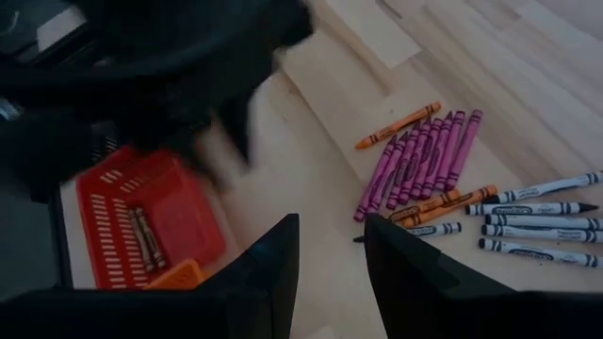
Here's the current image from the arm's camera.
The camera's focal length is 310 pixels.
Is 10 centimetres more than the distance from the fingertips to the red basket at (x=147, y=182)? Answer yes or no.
no
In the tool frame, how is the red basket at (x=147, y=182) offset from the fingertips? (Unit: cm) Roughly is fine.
left: 19 centimetres, down: 8 centimetres, forward: 23 centimetres
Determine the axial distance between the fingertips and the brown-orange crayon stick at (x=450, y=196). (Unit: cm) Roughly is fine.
approx. 14 centimetres
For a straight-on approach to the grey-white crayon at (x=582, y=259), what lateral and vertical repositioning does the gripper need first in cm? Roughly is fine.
right: 20 centimetres, down: 8 centimetres
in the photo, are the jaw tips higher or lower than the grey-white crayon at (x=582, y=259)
higher
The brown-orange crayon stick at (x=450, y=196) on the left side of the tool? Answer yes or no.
no
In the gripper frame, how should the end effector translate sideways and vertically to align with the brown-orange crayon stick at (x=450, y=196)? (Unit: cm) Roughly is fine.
right: 11 centimetres, down: 5 centimetres
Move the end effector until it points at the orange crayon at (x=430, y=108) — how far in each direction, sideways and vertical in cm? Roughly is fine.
right: 11 centimetres, up: 1 centimetre
